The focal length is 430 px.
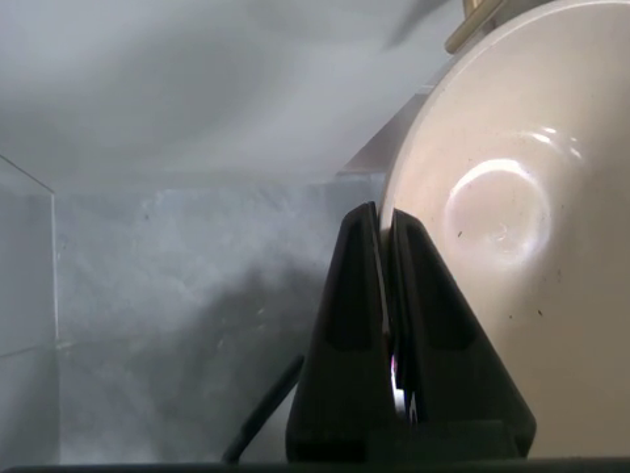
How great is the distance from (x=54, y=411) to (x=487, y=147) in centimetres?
75.8

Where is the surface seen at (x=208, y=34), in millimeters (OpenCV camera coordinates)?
(-67, -127, 276)

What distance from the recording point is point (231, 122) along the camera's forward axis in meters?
0.425

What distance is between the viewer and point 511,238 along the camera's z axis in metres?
0.171

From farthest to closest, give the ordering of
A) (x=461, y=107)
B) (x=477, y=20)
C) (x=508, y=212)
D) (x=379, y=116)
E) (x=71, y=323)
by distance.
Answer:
(x=71, y=323), (x=379, y=116), (x=477, y=20), (x=508, y=212), (x=461, y=107)

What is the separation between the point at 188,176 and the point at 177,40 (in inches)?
13.15

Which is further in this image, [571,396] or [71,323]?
[71,323]

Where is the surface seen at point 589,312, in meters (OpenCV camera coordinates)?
(0.112, 0.031, 0.163)

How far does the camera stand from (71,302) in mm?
714

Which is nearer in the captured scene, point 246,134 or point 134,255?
point 246,134

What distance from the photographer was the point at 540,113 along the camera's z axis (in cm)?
15.1

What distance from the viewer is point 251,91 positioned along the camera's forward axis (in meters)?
0.362

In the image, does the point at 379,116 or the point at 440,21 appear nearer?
the point at 440,21

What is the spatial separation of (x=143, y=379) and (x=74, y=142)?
1.440ft

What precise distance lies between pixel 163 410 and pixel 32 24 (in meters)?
0.633

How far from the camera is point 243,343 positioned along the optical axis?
76.6 centimetres

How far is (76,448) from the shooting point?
694 mm

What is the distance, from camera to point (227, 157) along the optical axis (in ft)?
1.742

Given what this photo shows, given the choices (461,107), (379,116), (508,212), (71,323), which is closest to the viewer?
(461,107)

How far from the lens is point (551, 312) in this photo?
16.9 centimetres

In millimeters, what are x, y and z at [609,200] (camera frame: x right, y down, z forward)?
(118, -15, 161)

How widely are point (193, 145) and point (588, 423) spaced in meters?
0.438
